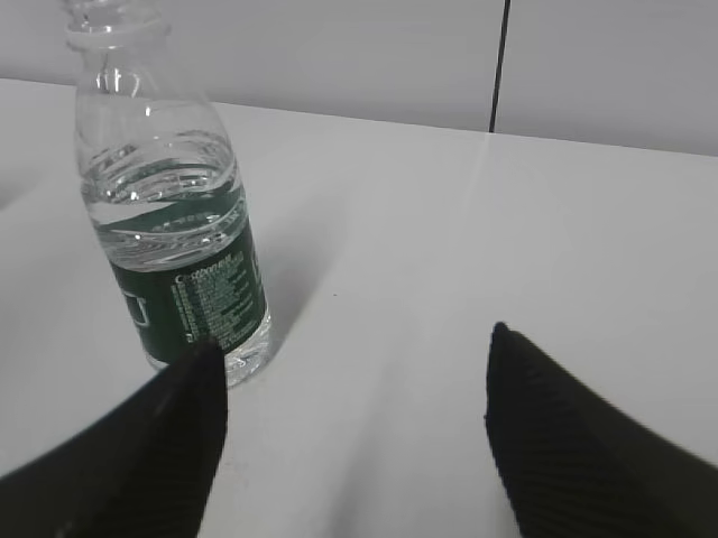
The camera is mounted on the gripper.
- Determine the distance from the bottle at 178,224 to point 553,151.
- about 12.8 inches
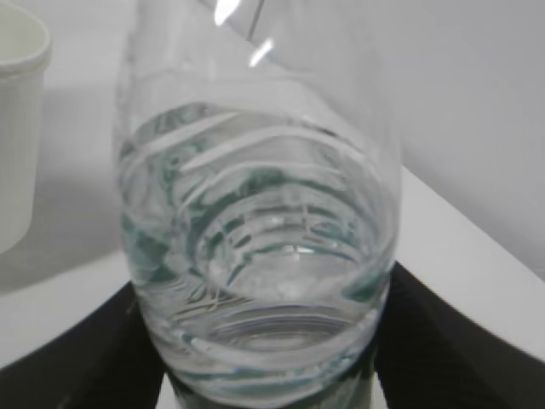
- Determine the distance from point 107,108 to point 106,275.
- about 6.1 inches
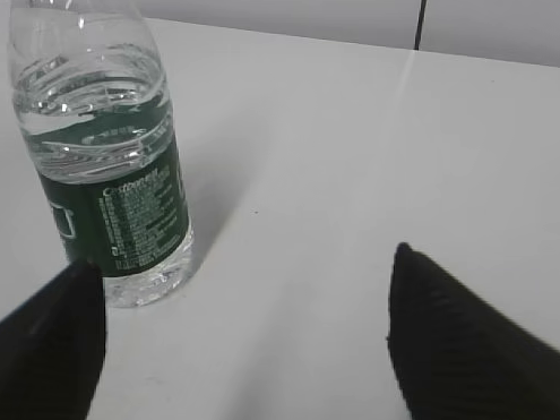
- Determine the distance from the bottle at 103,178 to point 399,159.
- about 7.9 inches
